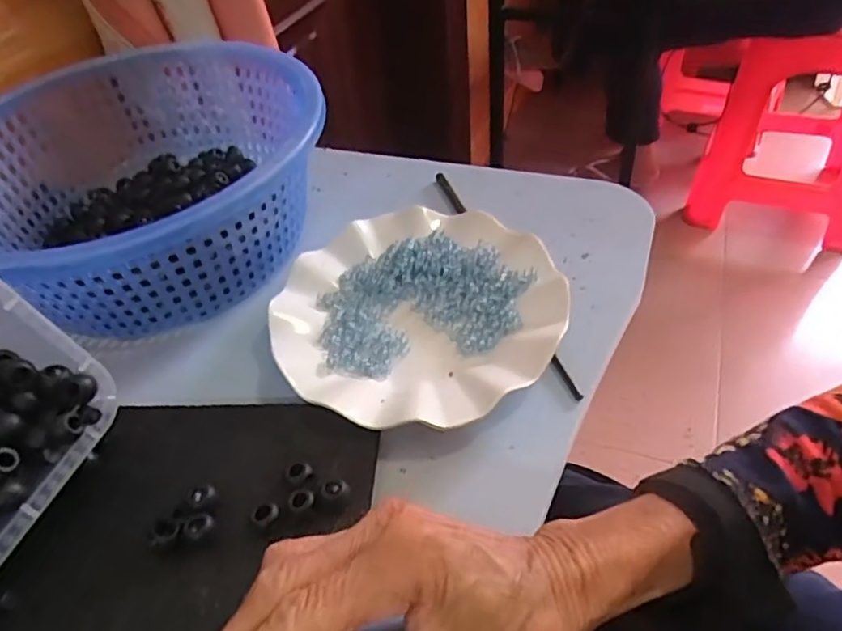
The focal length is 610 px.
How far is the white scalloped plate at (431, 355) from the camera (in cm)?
38.9
